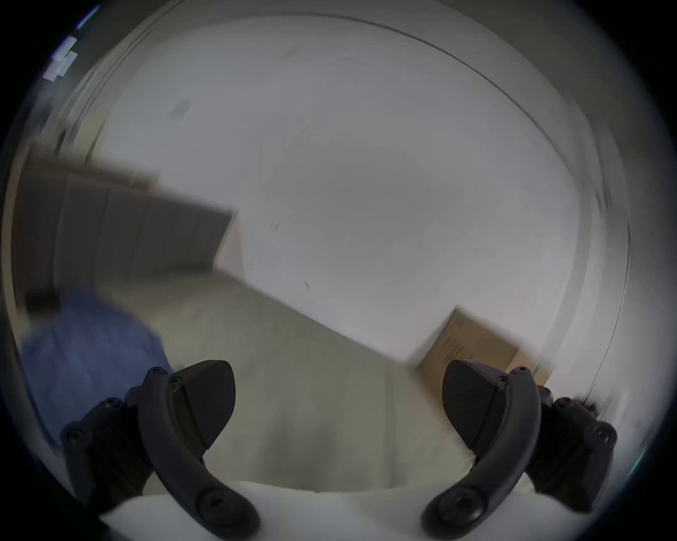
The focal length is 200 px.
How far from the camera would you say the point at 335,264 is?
1.13 metres

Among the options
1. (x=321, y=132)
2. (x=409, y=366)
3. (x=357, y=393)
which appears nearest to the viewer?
(x=357, y=393)

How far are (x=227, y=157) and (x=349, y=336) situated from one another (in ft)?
4.49

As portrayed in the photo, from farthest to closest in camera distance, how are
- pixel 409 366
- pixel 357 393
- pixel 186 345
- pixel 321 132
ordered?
pixel 409 366
pixel 321 132
pixel 357 393
pixel 186 345

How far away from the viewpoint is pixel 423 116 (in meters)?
1.01

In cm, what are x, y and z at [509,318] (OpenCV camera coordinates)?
(137.7, 37.8, 120.6)

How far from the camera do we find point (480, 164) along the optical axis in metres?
1.05

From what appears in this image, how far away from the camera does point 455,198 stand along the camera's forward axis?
109.8 centimetres

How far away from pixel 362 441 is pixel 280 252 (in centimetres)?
98.7

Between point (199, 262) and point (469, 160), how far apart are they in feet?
5.97

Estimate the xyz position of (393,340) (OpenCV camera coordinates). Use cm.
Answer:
(34.7, 43.9, 120.4)

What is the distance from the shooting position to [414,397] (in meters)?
0.86

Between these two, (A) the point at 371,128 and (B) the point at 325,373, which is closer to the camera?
(B) the point at 325,373

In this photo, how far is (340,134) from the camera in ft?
3.38

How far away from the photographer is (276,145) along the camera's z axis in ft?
3.35

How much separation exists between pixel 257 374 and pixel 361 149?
4.001 ft

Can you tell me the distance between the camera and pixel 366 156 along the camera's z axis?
1058 mm

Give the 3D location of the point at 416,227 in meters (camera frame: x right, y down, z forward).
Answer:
(0.463, -0.262, 1.123)

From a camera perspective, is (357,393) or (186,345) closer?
(186,345)

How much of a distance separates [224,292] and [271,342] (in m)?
0.34

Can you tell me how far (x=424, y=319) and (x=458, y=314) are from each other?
227 millimetres

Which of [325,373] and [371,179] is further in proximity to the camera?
[371,179]

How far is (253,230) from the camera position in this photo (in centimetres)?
108.9
